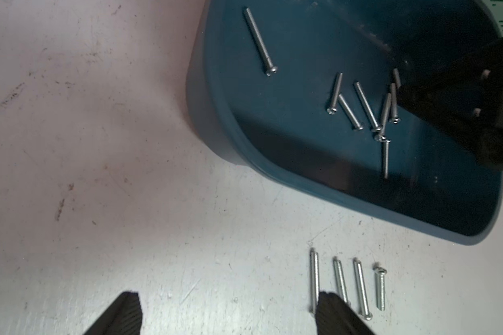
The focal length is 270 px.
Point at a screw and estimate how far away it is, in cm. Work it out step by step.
Location: (270, 65)
Edges: (246, 7), (272, 73)
Span in pixels = sqrt((272 - 246)^2 + (73 - 7)^2) = 71 px
Actual span ≈ 4.5 cm
Distance = focal length * actual span / span in pixels = 270 * 4.5 / 71 = 17.1 cm
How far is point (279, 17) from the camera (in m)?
0.19
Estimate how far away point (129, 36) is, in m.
0.15
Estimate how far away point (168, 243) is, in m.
0.15
